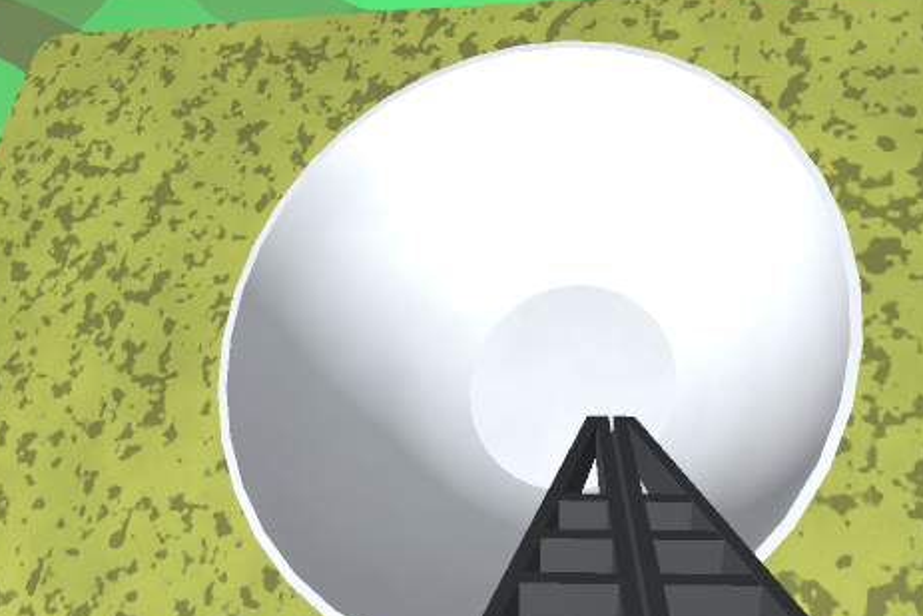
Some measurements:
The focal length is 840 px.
Input: How far off are the gripper fingertips from the bowl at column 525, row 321?
Output: Approx. 20.2 cm.
Input: Would the gripper have to move left or right to meet point column 664, row 363?
Output: Right.
Input: Find the left/right offset of point column 357, row 136 relative to the tips of the gripper.
Output: Left: 7.6 cm.
Input: Along the line the hand is pointing, how far ahead of the fingertips does point column 357, row 136 lie?
Output: Approx. 18.3 cm.
